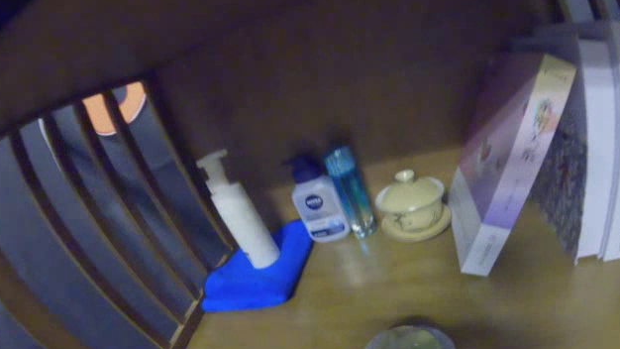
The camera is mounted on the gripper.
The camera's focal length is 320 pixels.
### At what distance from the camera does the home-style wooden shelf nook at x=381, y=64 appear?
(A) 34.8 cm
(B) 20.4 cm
(A) 34.8 cm

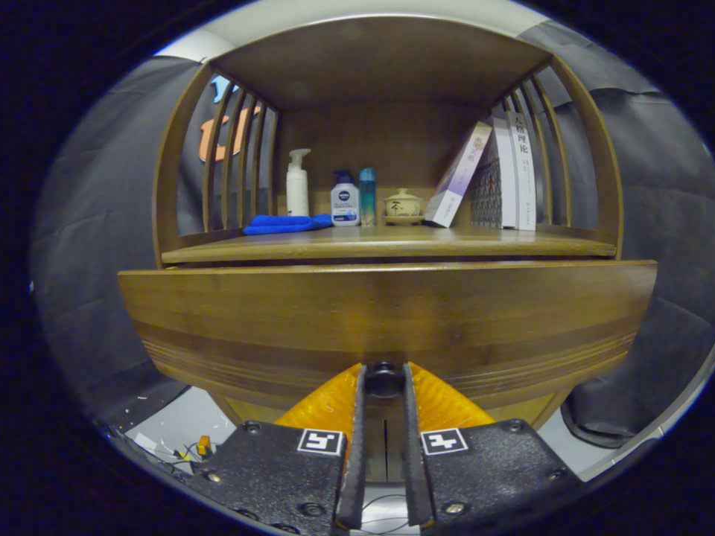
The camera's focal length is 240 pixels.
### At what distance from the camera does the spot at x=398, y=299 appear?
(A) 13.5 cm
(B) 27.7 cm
(A) 13.5 cm

